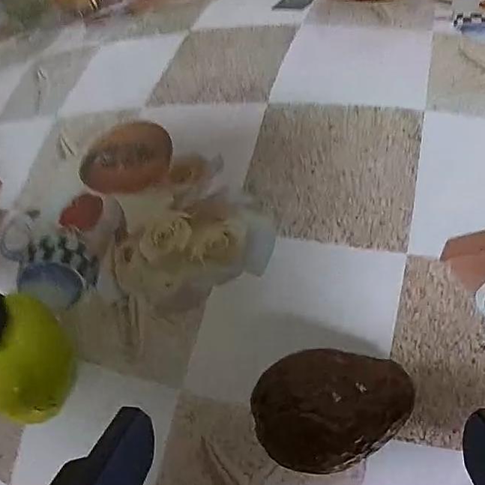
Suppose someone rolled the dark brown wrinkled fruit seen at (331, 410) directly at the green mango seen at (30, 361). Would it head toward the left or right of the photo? left
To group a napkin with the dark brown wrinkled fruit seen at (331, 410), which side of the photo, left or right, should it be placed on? right
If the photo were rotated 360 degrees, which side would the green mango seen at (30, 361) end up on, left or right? left
